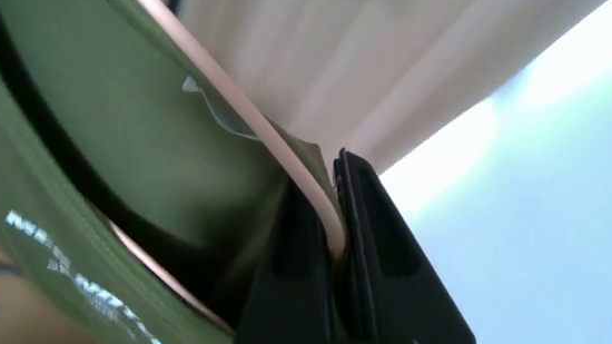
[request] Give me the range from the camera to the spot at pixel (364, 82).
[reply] approximately 83.9 cm
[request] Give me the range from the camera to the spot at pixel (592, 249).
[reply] approximately 69.8 cm
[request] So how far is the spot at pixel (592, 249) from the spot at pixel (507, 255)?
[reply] approximately 14.9 cm
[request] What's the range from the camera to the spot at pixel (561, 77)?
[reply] approximately 71.2 cm
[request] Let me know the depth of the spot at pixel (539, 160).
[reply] approximately 74.6 cm
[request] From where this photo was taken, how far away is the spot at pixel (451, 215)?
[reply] approximately 87.2 cm
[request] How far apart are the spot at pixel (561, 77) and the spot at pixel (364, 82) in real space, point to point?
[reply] approximately 38.9 cm
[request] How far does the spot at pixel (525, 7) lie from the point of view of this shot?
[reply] approximately 65.7 cm
